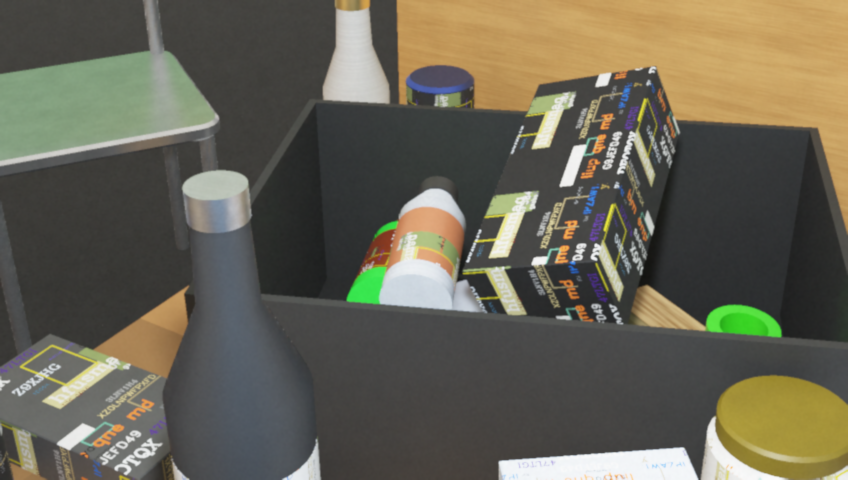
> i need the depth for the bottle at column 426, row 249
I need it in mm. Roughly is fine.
797 mm
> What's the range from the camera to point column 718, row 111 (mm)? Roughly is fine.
1093 mm
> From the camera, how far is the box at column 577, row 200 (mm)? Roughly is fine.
758 mm
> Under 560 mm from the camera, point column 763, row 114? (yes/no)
No
